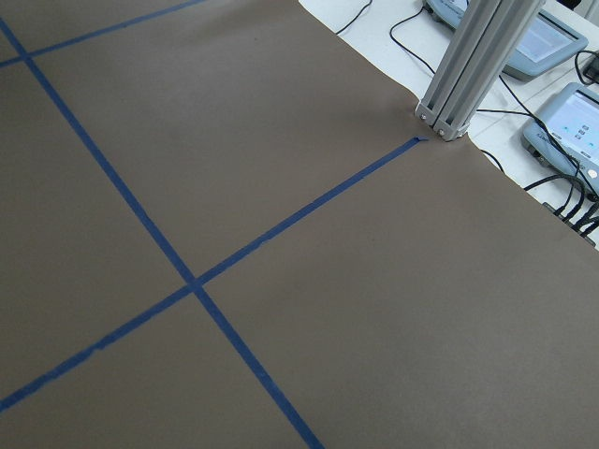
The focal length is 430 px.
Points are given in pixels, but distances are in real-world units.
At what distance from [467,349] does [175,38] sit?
0.552 metres

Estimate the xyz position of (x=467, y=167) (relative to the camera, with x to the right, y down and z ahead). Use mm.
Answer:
(214, -71, 556)

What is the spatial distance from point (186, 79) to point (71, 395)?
15.78 inches

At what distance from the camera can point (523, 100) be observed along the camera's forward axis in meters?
0.811

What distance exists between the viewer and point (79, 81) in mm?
551

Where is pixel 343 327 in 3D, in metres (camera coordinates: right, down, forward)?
(0.042, 0.103, 0.423)

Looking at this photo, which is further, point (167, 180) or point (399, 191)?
point (399, 191)

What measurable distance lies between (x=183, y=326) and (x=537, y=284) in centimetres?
37.9

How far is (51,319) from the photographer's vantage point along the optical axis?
1.287ft

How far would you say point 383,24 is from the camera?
2.905 ft

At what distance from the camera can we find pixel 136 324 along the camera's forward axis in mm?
399

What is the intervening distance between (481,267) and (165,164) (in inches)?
14.82

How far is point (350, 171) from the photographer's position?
1.734 ft

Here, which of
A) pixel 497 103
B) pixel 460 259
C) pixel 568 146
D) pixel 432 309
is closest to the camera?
pixel 432 309

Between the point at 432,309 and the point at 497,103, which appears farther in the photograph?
the point at 497,103

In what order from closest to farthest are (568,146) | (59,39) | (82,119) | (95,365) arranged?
1. (95,365)
2. (82,119)
3. (59,39)
4. (568,146)

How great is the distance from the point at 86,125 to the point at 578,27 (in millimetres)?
1040

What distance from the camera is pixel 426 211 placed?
0.511 metres

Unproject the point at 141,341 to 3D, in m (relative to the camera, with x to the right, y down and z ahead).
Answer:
(-0.144, 0.108, 0.392)

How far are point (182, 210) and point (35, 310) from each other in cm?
16.7

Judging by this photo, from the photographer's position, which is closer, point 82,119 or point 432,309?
point 432,309

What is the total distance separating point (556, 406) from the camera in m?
0.409

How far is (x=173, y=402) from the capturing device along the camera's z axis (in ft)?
1.210
